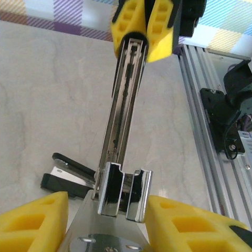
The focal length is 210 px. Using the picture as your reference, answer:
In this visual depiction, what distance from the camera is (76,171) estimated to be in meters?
0.358

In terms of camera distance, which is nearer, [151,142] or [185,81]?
[151,142]

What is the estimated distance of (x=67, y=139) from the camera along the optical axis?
0.409 metres

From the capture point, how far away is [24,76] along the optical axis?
471 mm

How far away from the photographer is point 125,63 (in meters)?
0.179

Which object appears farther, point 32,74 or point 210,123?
point 210,123

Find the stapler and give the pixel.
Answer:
[123,105]

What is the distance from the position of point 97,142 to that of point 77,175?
0.299ft

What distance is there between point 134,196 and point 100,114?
0.398 metres

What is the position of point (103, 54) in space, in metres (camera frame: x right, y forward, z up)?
(-0.065, 0.592, 0.207)

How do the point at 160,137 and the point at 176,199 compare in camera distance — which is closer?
the point at 176,199

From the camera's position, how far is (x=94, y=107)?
1.553ft

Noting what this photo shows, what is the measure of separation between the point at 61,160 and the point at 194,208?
30.6 centimetres

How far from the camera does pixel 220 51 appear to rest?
0.752 metres

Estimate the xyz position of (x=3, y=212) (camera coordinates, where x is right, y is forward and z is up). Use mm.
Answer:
(-194, 308, -137)

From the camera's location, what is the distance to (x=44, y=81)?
1.575 ft

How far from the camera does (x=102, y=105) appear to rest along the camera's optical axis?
0.482 meters
